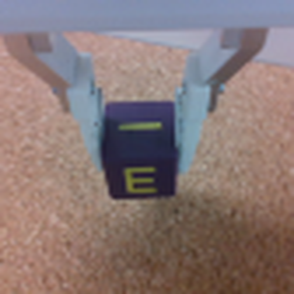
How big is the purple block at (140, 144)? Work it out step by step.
Physical span ≈ 5.2 cm
Opposite edges: (140, 103), (140, 197)
Span in the image = 197 - 103 = 94 px
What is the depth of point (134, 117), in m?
0.182
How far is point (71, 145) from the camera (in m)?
0.273
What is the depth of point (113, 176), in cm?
18.6
